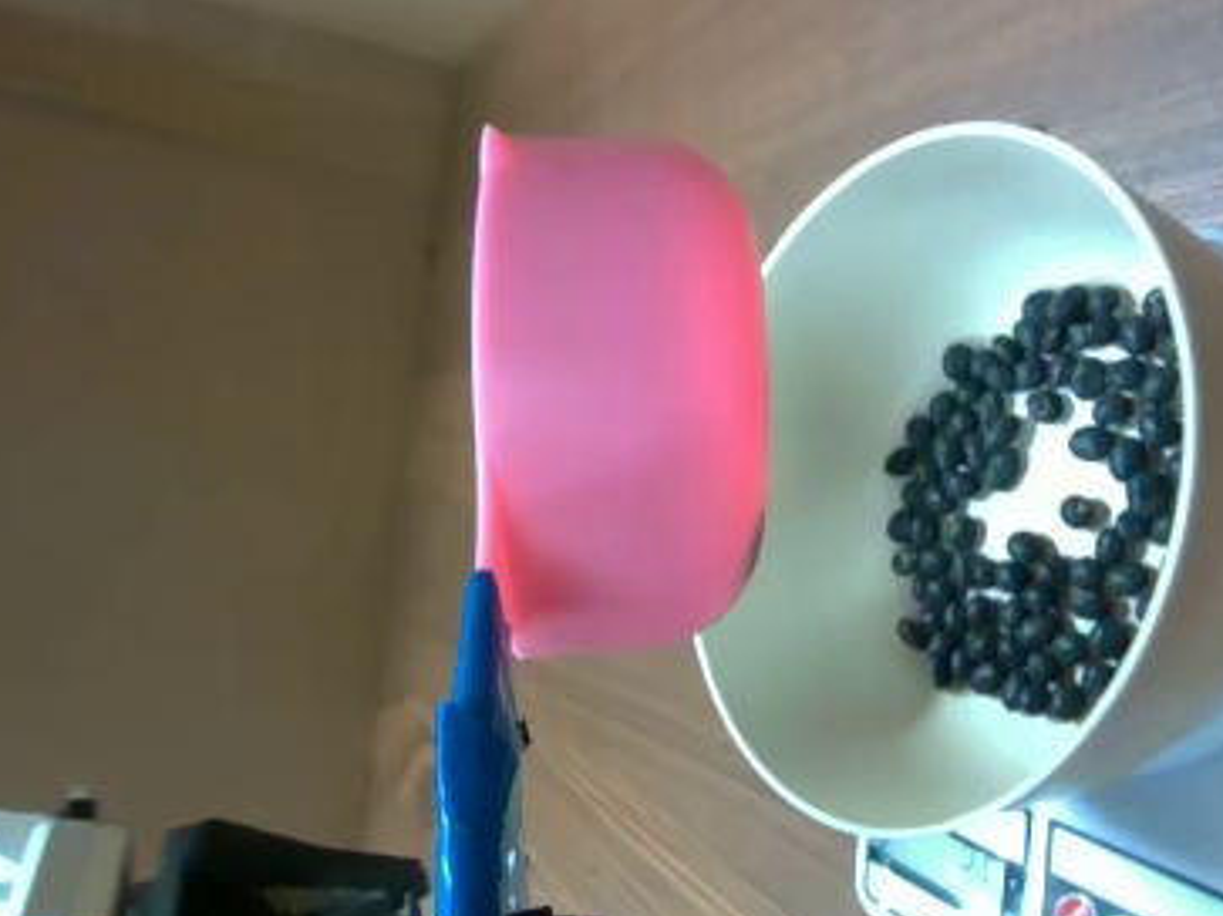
[request] Before I go further, how long is the pink scoop at (621, 304) in centimeters?
[reply] 6.4 cm
[request] Does the pink scoop at (621, 304) fit in 5 cm of space side to side?
[reply] yep
[request] Identify the one closer to the camera: the white scale at (1143, 910) or the pink scoop at (621, 304).
[reply] the pink scoop
